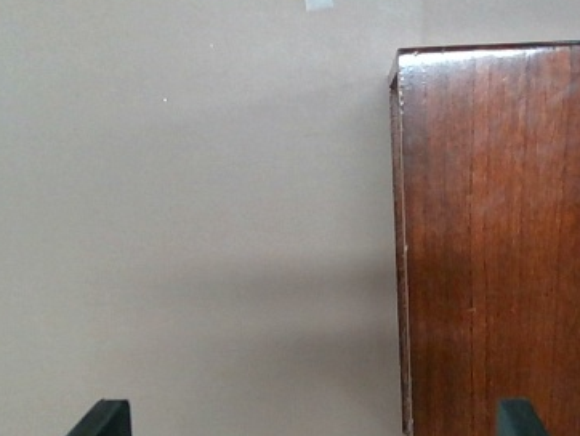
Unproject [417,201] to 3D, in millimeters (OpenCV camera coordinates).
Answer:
(73, -10, 348)

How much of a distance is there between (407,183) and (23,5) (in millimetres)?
413

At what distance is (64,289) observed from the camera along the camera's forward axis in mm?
606

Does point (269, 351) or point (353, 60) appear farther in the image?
point (269, 351)

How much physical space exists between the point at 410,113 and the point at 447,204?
2.20 inches

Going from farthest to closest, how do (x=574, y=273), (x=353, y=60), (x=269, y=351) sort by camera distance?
(x=269, y=351) > (x=353, y=60) > (x=574, y=273)

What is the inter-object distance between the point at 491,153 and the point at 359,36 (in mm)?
240

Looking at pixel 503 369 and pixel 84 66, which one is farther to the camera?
pixel 84 66

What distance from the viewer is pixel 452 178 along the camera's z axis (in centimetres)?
34.3

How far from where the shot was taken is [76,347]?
0.61 m

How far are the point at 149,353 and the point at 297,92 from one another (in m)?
0.28

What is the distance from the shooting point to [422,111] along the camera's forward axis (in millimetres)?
340

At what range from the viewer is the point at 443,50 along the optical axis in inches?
13.16

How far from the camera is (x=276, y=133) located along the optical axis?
1.835 ft

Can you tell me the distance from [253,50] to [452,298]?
304mm

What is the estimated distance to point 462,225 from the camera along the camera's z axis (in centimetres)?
34.7

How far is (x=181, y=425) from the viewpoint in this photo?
0.61 metres

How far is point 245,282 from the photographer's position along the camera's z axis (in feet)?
1.92

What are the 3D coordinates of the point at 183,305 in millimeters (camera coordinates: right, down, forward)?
(-97, 80, 594)

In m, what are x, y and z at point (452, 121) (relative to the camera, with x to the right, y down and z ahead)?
(0.091, -0.054, 0.338)

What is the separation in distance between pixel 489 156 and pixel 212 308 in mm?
333

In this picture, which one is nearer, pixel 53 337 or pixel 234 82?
pixel 234 82

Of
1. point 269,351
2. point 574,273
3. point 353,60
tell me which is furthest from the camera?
point 269,351
